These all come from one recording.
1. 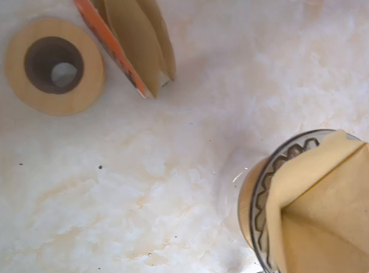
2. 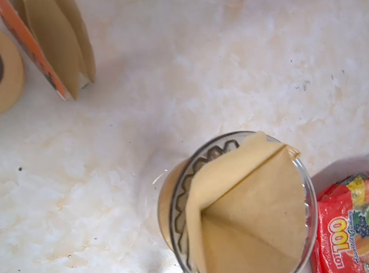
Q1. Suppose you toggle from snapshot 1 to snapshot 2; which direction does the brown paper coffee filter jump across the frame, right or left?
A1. left

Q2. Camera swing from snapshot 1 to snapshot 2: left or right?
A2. right

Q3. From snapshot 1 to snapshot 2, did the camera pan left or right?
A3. right

